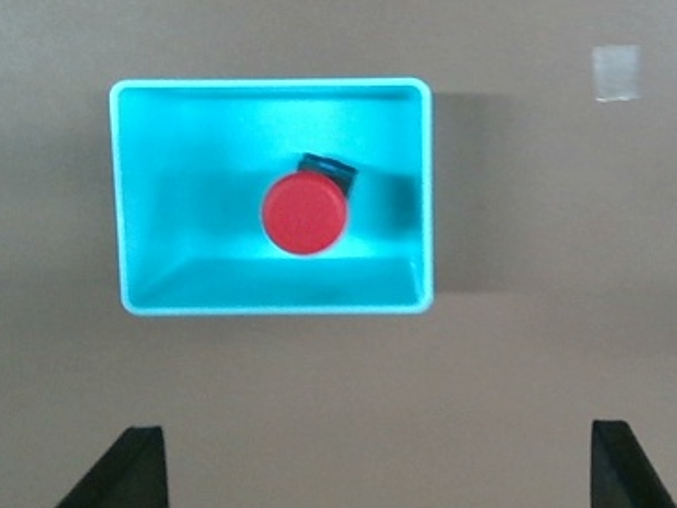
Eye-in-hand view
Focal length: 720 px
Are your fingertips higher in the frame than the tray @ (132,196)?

No

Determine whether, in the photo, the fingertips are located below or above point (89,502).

Above

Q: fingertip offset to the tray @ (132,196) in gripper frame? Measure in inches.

Left 5 inches, then up 1 inch, then forward 7 inches

